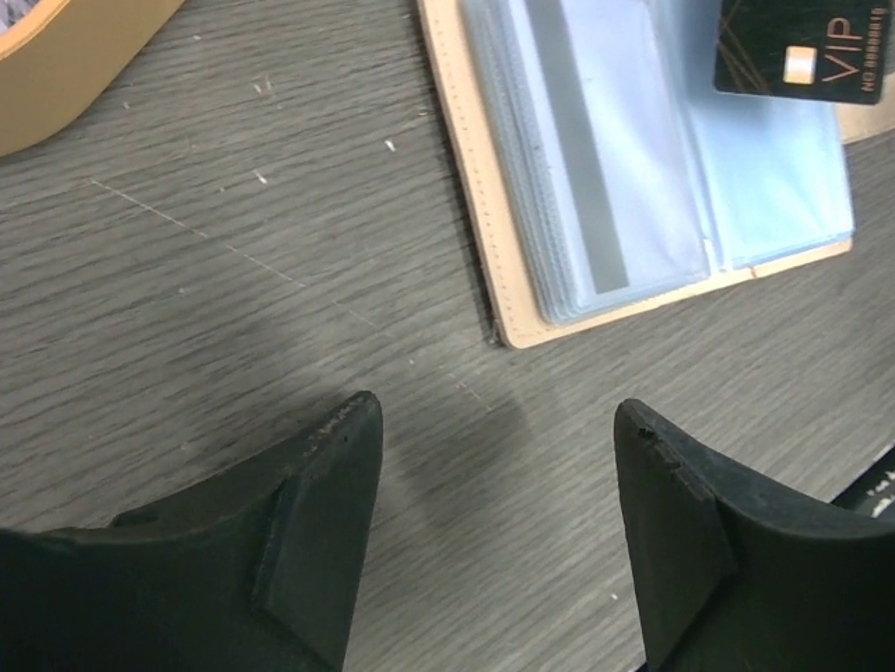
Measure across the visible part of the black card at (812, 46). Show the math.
Real span ≈ 4.8 cm
Opposite edges: (719, 38), (886, 53)
Apparent span = √((886 − 719)² + (53 − 38)²) = 168 px
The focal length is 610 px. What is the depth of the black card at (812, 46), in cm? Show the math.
Depth = focal length × real span ÷ apparent span = 610 × 4.8 ÷ 168 = 17.4 cm
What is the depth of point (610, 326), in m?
0.189
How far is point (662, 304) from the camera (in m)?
0.195
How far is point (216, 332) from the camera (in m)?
0.141
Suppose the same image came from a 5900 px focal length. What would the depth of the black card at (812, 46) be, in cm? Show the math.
Depth = focal length × real span ÷ apparent span = 5900 × 4.8 ÷ 168 = 168.6 cm
